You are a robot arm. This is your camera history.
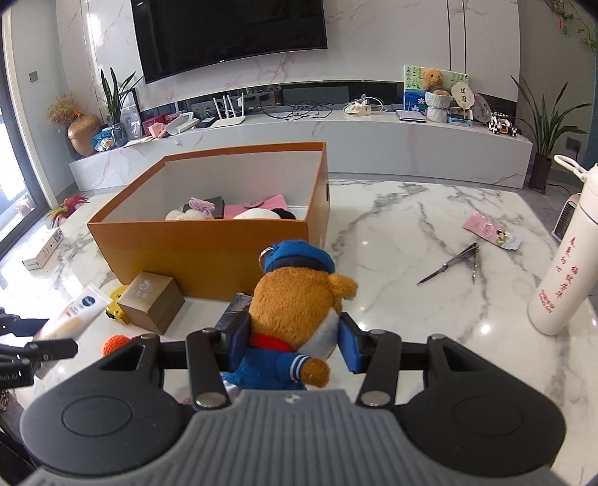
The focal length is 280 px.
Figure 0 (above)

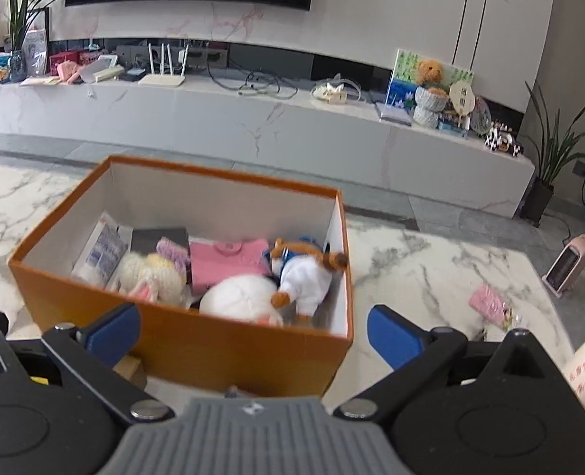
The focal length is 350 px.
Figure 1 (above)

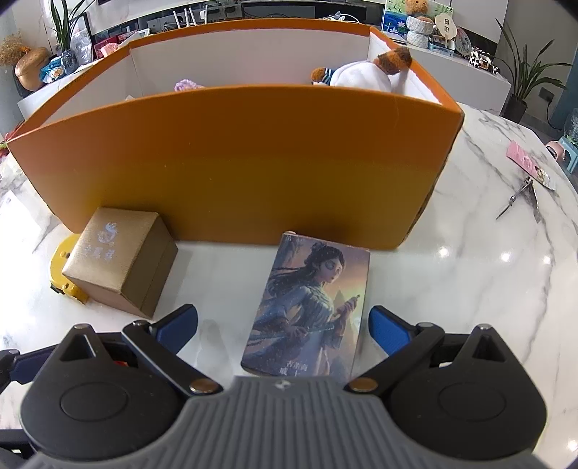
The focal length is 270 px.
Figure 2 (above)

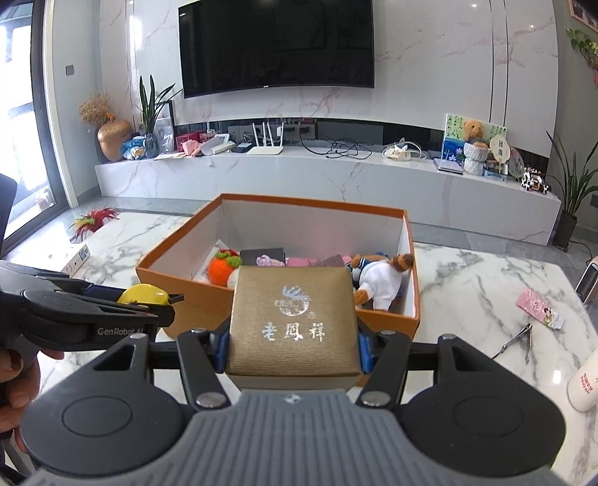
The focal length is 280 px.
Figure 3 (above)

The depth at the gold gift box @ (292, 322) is 10.8 centimetres.
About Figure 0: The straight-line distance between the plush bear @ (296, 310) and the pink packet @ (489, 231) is 40.2 centimetres.
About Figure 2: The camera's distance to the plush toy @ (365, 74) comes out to 15.8 centimetres.
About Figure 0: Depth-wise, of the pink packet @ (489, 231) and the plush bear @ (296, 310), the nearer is the plush bear.
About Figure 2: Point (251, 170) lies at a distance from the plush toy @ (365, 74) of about 11.3 centimetres.
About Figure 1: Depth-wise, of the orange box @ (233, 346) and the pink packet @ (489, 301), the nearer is the orange box.
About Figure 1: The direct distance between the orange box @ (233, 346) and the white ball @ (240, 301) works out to 6.4 centimetres.
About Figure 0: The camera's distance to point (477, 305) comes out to 27.6 centimetres.
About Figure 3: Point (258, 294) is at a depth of 11.6 centimetres.
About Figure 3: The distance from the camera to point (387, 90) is 129.7 centimetres.
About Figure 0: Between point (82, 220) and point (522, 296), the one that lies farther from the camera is point (82, 220).
